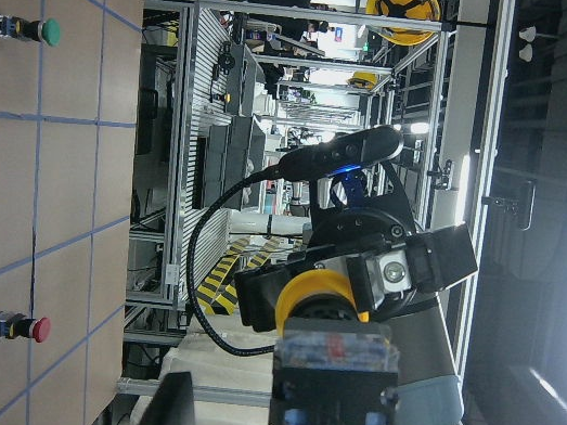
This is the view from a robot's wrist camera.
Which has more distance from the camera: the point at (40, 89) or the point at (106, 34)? The point at (106, 34).
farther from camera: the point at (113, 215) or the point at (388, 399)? The point at (113, 215).
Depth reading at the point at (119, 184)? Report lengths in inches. 45.9 in.
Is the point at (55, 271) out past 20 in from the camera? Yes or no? Yes.
